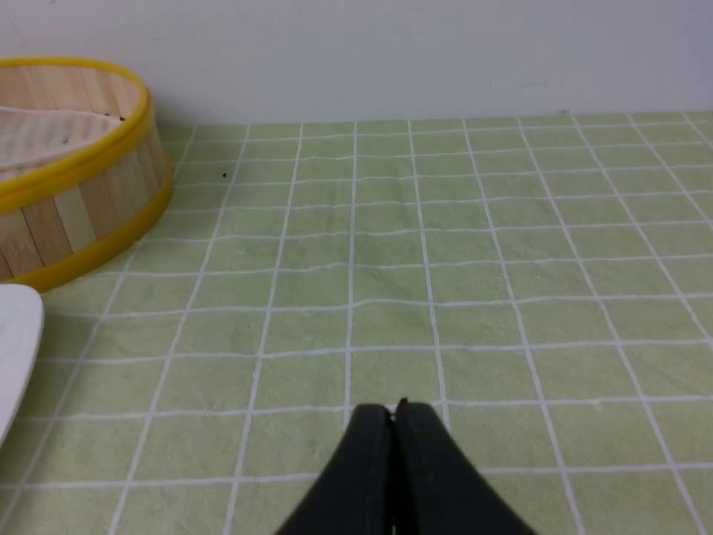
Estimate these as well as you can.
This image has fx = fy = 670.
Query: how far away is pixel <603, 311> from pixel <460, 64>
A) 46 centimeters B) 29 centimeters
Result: B
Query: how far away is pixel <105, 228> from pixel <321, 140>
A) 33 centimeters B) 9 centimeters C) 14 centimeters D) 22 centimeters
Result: D
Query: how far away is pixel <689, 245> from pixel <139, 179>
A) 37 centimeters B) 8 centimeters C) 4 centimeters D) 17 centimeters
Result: A
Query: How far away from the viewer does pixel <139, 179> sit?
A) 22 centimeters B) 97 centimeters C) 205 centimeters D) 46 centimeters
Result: D
